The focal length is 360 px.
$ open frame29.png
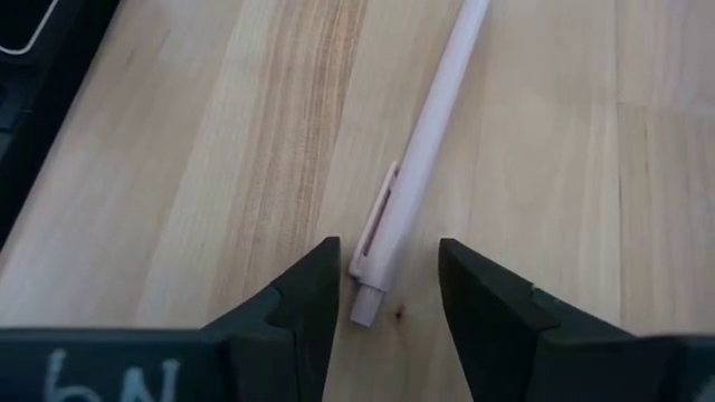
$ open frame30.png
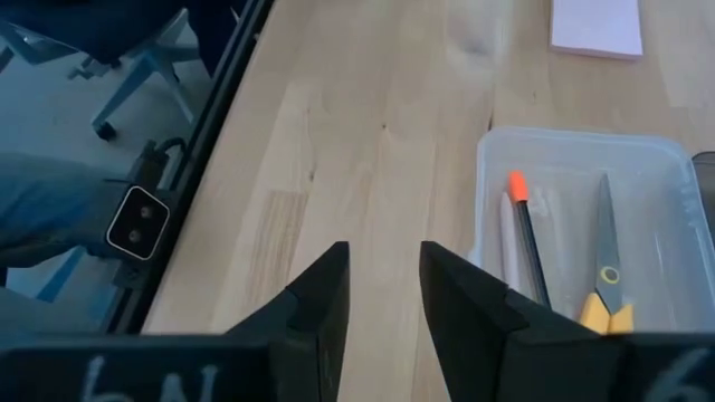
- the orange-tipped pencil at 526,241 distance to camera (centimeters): 24.4
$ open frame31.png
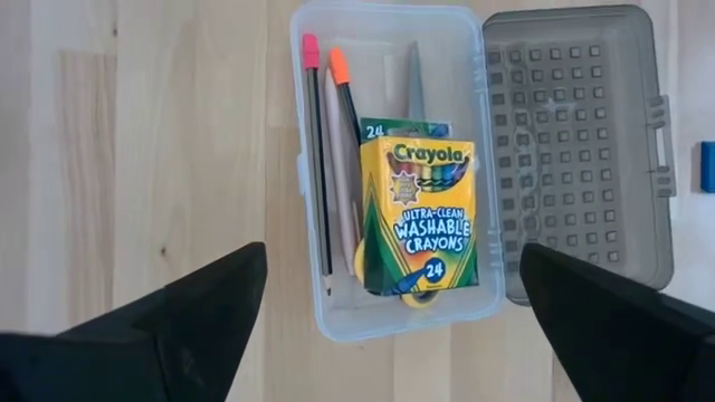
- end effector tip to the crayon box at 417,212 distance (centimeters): 11.1
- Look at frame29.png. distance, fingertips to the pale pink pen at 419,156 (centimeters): 3.3
